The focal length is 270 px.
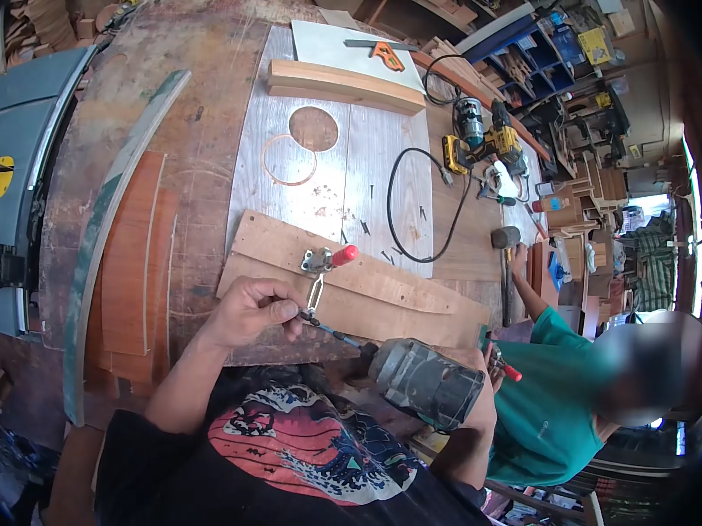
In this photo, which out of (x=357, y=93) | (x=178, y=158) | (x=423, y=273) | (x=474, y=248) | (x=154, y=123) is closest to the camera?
(x=154, y=123)

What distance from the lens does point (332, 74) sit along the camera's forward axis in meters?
0.472

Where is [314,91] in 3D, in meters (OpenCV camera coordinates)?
(-0.074, -0.371, 0.497)

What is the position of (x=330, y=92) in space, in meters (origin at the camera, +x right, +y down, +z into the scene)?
(-0.040, -0.375, 0.508)

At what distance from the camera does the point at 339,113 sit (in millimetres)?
550

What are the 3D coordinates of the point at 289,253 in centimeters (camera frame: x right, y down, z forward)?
(-10.4, -1.6, 45.1)

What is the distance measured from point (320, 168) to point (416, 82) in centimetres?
45.3

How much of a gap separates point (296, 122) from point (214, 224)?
27.3cm

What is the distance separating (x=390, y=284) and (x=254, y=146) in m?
0.384

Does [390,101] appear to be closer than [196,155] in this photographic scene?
No

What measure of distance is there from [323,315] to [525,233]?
96.2 centimetres

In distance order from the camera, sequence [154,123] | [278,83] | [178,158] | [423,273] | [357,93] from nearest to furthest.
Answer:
[154,123] → [178,158] → [278,83] → [357,93] → [423,273]

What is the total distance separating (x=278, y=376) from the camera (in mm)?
501

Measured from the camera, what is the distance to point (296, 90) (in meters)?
0.478

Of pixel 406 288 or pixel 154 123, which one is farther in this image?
pixel 406 288

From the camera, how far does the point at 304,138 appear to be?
51.5cm

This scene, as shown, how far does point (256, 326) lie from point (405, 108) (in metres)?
0.628

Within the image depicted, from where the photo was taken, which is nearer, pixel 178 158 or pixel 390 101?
pixel 178 158

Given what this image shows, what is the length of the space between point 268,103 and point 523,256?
98.0 centimetres

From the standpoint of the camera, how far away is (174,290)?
38.7 cm

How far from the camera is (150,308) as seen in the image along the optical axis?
33.8cm

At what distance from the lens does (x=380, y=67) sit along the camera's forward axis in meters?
0.605

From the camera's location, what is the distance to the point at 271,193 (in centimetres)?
47.6
